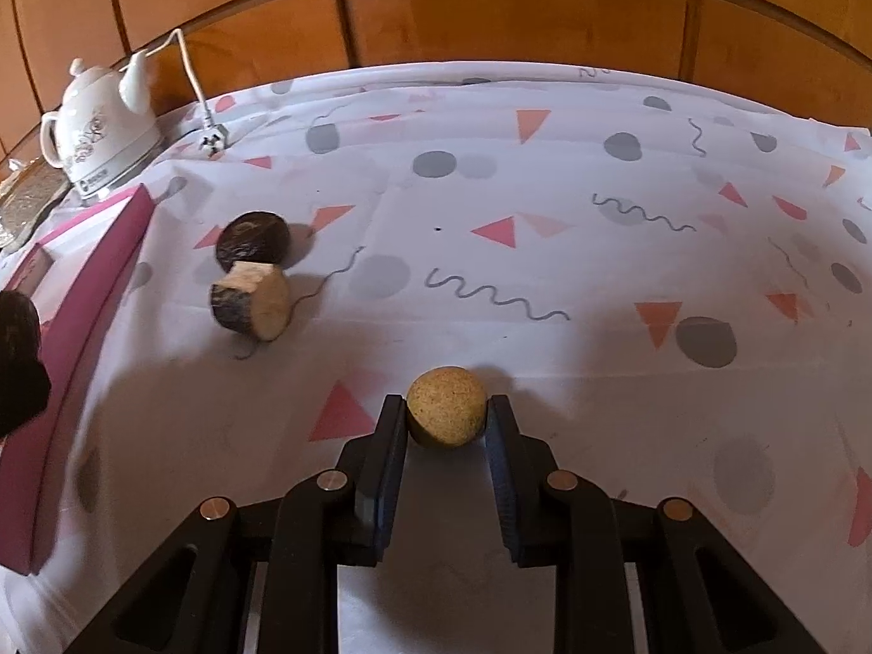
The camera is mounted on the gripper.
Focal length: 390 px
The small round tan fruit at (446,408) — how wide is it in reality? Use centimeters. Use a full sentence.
The width across the small round tan fruit at (446,408) works out to 2.4 centimeters.
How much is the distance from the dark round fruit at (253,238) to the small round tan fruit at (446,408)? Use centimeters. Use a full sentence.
In the real scene, the dark round fruit at (253,238) and the small round tan fruit at (446,408) are separated by 13.9 centimeters, point to point.
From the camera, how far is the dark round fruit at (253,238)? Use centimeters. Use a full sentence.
The photo places the dark round fruit at (253,238) at a depth of 18.4 centimeters.
